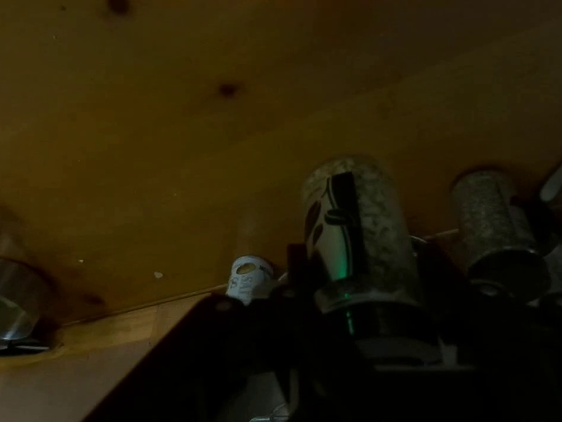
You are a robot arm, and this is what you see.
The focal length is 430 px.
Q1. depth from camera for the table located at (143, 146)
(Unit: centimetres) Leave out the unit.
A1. 32.2

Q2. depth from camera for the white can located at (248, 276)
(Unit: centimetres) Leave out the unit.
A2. 39.6

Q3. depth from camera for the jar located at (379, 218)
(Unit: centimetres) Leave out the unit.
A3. 16.2

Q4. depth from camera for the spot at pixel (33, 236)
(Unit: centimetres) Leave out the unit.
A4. 41.6

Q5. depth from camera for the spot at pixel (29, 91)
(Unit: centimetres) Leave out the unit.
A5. 29.4

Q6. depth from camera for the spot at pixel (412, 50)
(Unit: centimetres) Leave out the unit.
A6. 24.9

